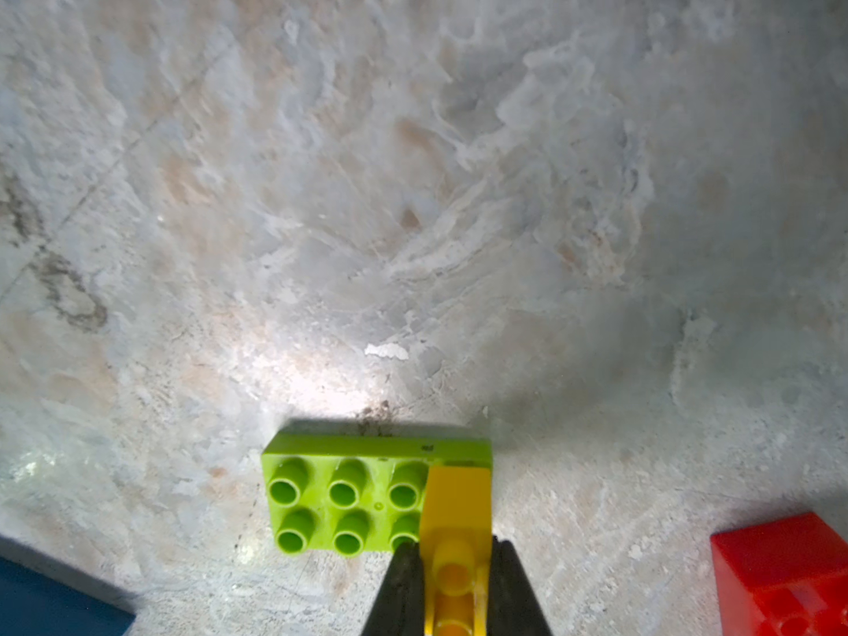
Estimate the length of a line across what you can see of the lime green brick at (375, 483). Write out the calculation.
Actual span ≈ 3.1 cm
Endpoints: (373, 551), (377, 437)
Apparent span = √((377 - 373)² + (551 - 437)²) = 114 px
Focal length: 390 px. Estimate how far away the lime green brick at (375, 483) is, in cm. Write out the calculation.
Distance from the camera = focal length × actual span / apparent span = 390 × 3.1 / 114 = 10.6 cm
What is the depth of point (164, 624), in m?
0.142
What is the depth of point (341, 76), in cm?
8.3
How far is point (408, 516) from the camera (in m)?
0.108
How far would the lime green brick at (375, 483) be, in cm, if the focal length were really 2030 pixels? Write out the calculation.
Distance from the camera = focal length × actual span / apparent span = 2030 × 3.1 / 114 = 55.2 cm
